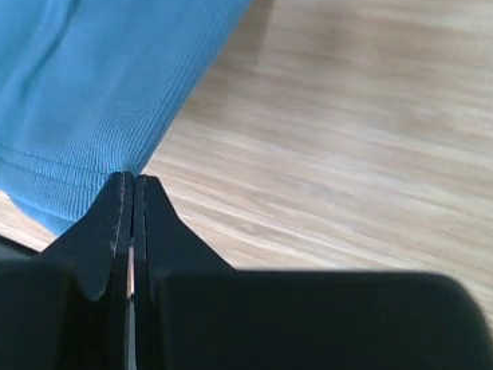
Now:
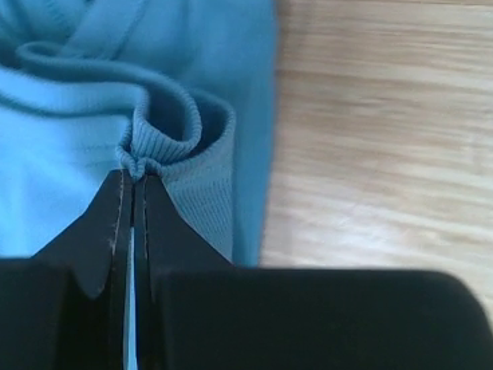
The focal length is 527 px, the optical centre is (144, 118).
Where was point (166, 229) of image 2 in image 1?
on the gripper
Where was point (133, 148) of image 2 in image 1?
moved
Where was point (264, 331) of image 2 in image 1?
on the gripper
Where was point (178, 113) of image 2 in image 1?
moved
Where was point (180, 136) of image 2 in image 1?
moved
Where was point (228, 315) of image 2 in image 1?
on the gripper
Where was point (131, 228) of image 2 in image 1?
on the gripper
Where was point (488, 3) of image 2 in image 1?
out of view
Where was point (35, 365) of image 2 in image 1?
on the gripper
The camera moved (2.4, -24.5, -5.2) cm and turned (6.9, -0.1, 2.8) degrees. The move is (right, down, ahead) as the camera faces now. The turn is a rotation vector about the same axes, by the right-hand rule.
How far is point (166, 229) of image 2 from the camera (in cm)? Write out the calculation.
Match in image 1: it moves with the camera, so can't triangulate
Estimated depth ≈ 9.6 cm
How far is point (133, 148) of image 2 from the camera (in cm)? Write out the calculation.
Match in image 1: it moved, so can't triangulate
Estimated depth ≈ 15.1 cm
